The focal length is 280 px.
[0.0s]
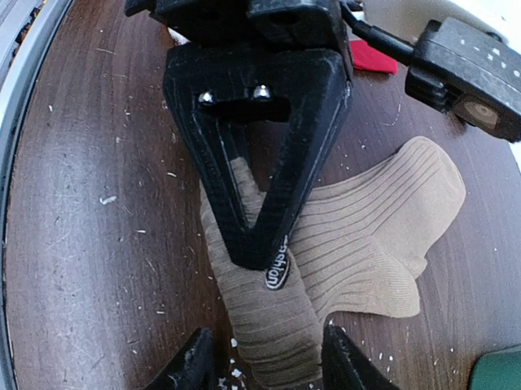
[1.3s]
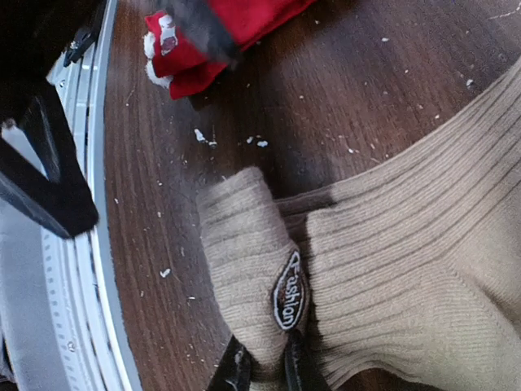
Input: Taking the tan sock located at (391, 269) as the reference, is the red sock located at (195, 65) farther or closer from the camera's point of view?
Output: farther
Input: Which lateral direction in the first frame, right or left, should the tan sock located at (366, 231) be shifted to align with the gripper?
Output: left
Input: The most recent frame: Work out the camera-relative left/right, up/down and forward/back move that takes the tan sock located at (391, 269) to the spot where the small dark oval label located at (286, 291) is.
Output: left 3.5 cm, down 0.3 cm and back 0.5 cm
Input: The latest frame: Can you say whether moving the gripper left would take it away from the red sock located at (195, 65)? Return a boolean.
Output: false
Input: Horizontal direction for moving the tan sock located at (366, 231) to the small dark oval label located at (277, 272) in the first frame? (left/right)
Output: left
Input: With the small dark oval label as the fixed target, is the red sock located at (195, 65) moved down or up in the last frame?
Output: down
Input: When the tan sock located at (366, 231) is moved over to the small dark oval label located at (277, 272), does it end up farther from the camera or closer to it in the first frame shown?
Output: closer
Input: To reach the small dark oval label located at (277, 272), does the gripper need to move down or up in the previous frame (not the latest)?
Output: up
